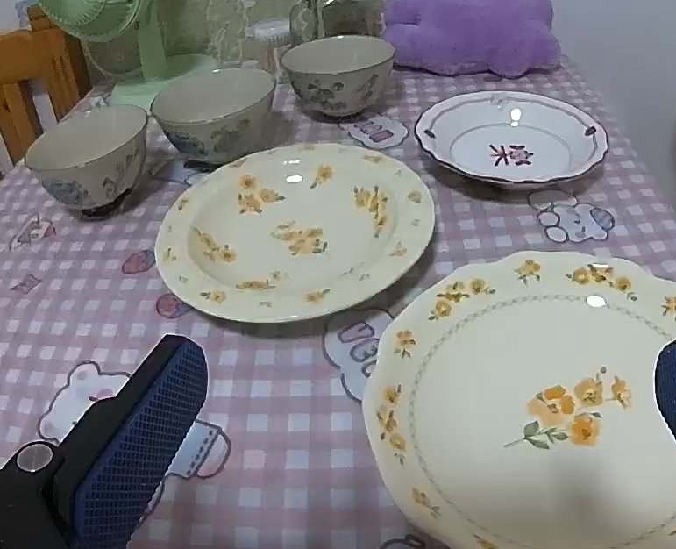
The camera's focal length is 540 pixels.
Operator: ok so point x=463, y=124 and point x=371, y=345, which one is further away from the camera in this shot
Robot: Point x=463, y=124
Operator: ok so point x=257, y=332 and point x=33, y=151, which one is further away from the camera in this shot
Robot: Point x=33, y=151
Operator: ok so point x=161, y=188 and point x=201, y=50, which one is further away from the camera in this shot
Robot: Point x=201, y=50
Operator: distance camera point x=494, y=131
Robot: 501 mm
